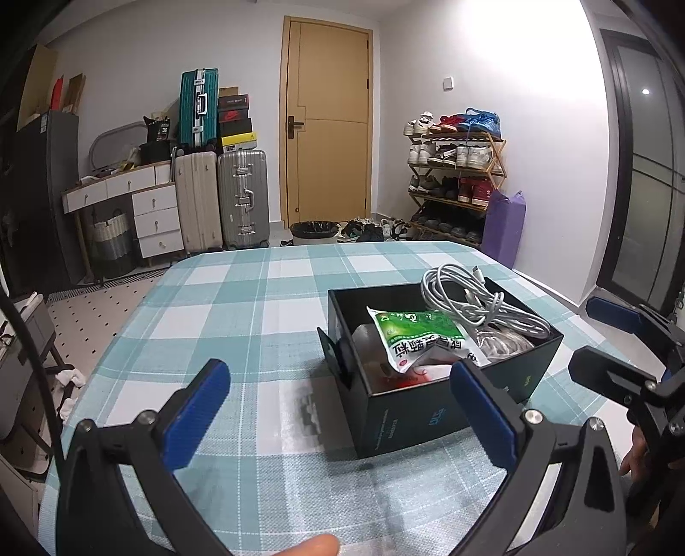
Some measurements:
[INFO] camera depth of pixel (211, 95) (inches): 51.0
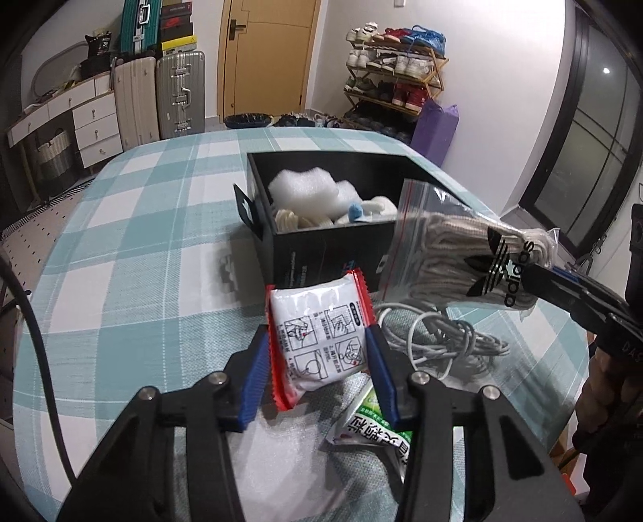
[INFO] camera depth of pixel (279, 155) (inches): 8.0
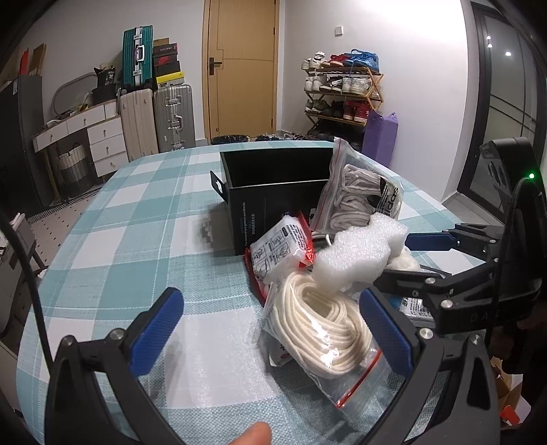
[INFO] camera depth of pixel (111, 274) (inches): 6.8
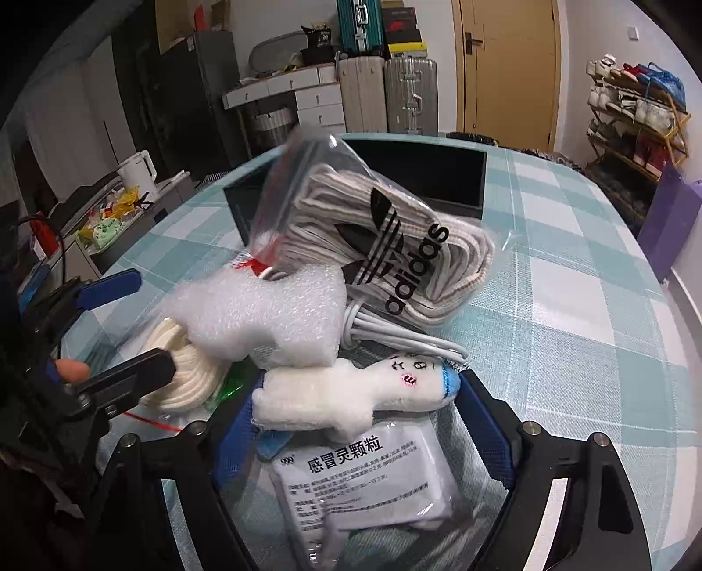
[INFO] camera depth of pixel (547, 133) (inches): 63.4
